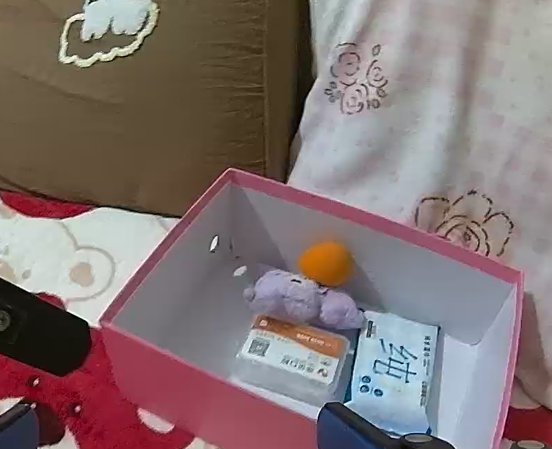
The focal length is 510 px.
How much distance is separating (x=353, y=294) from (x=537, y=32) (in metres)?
0.302

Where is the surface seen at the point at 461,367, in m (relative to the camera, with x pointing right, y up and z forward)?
(0.181, -0.129, 0.455)

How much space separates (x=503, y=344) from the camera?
382mm

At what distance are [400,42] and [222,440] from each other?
0.360 m

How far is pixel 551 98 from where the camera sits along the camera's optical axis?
37.8cm

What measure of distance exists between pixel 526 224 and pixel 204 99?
32.7 centimetres

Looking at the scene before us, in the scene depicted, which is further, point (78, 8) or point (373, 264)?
point (78, 8)

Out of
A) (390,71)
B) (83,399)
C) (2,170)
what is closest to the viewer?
(83,399)

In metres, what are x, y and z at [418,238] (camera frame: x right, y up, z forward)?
(0.123, -0.009, 0.430)

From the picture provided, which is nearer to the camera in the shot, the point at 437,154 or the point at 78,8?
the point at 437,154

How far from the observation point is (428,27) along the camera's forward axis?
1.329 ft

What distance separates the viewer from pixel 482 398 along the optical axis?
0.379 meters

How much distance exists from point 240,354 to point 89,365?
0.136 meters

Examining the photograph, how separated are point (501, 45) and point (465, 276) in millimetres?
200

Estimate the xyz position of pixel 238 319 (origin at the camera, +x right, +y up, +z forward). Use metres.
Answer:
(-0.035, -0.089, 0.477)

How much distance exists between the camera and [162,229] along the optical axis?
55.4cm

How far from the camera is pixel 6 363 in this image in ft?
1.333

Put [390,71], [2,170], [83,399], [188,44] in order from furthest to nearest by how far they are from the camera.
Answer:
[2,170], [188,44], [390,71], [83,399]

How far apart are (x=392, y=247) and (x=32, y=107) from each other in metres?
0.433

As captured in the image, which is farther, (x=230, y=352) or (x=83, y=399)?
(x=230, y=352)

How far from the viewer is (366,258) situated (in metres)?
0.467

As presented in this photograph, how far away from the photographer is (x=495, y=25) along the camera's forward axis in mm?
382

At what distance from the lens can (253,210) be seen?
0.490 metres
